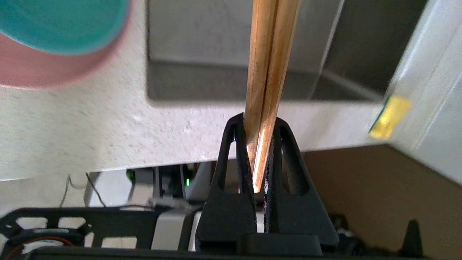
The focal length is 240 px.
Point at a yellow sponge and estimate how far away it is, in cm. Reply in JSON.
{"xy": [389, 117], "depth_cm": 54.0}
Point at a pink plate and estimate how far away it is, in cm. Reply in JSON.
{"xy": [32, 70], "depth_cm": 24.1}
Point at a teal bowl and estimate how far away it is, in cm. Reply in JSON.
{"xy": [61, 21], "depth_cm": 22.7}
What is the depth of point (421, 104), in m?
0.566
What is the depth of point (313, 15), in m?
0.571
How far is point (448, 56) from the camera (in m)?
0.510
